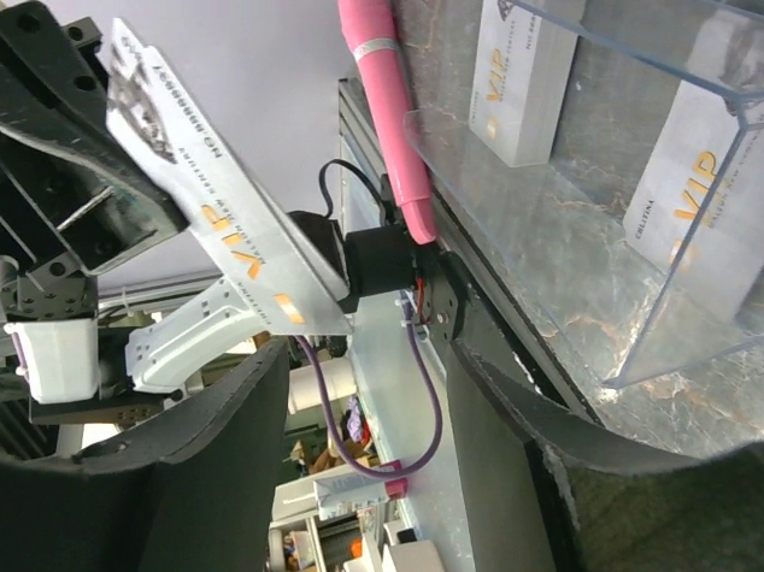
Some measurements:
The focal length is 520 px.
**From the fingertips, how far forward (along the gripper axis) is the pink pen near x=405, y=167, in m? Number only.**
0.279

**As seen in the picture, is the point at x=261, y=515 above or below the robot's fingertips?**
below

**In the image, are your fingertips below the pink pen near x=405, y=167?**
yes

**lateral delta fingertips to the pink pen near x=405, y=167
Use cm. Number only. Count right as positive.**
2.9

